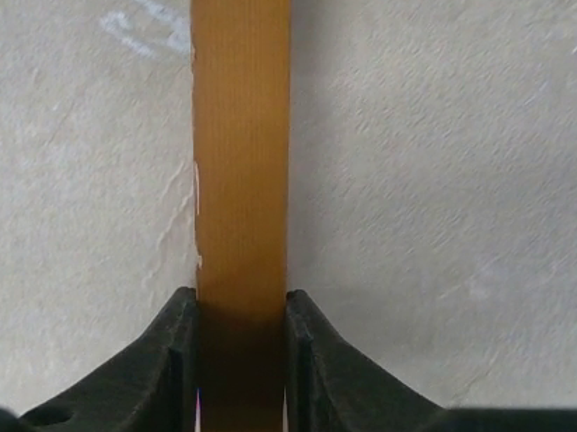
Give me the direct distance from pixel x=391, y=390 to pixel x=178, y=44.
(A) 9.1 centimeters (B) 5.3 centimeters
A
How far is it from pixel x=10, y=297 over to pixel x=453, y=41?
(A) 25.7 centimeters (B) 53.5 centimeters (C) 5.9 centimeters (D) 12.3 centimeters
D
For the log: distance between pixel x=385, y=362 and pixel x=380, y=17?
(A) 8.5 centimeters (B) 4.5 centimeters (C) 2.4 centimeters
A
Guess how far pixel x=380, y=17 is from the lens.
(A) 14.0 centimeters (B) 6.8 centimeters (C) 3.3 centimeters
A
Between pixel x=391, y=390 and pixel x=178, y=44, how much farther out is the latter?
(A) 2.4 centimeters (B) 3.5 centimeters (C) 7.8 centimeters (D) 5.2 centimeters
D
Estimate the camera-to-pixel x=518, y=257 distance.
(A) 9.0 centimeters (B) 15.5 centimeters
B
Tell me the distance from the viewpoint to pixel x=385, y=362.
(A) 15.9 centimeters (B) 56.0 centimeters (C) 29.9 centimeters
A
